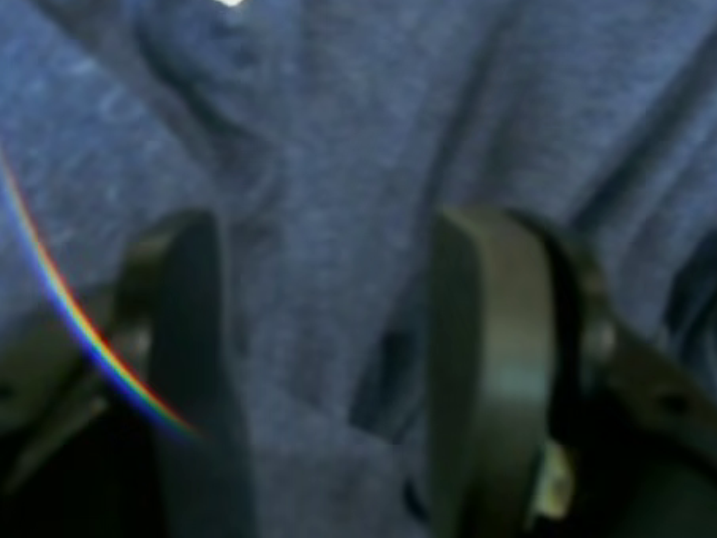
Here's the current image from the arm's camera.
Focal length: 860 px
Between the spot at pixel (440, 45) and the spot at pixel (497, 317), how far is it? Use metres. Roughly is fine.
0.13 m
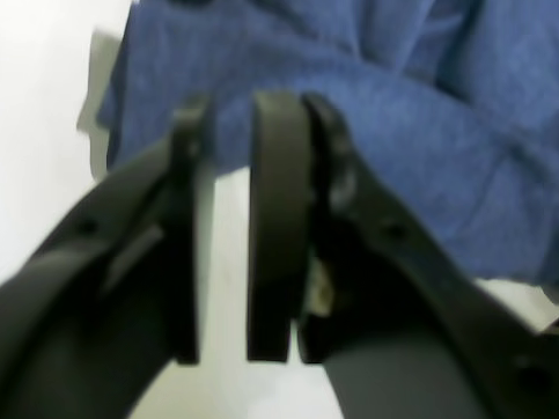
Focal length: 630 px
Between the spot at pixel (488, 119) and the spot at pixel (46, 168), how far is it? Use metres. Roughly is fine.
0.21 m
